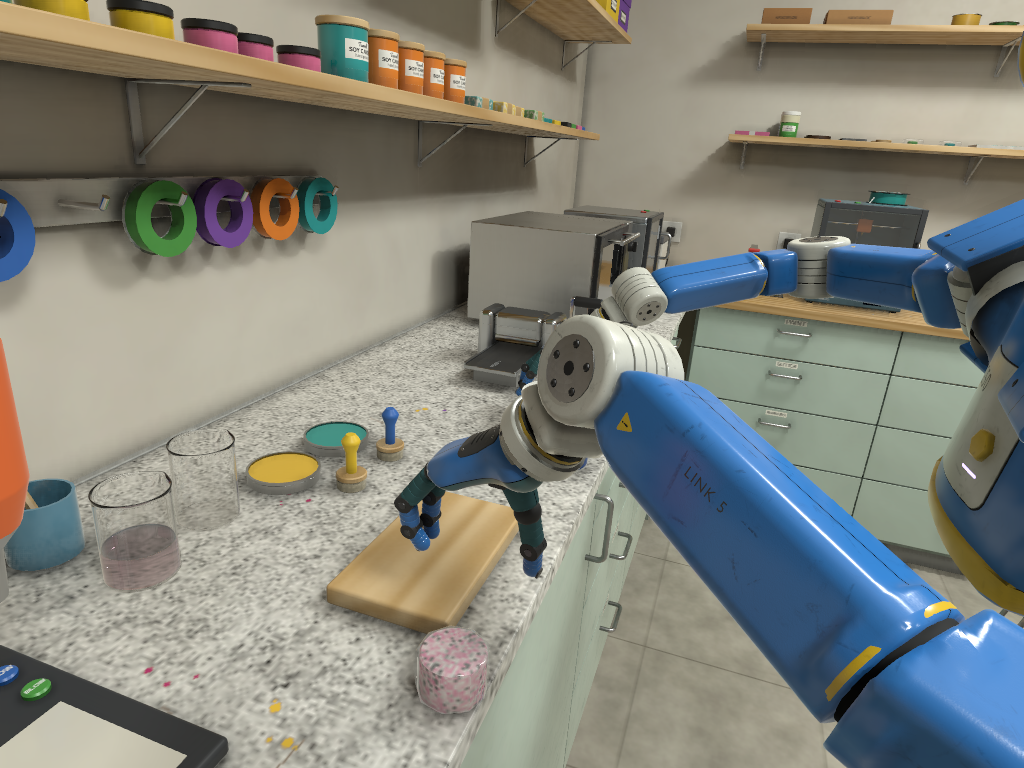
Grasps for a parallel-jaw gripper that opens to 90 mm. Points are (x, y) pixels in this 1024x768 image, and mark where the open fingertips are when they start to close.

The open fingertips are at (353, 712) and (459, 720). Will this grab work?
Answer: No

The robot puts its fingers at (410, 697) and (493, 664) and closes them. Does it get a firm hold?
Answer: Yes

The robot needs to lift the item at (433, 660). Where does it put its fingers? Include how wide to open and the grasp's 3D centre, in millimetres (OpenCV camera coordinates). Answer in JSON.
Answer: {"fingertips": [[401, 677], [499, 678]], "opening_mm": 81, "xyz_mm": [-51, 243, 538]}

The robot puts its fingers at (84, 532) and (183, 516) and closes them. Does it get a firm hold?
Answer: Yes

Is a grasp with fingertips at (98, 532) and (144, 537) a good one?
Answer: No

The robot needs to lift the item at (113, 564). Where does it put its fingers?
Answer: [[94, 541], [186, 514]]

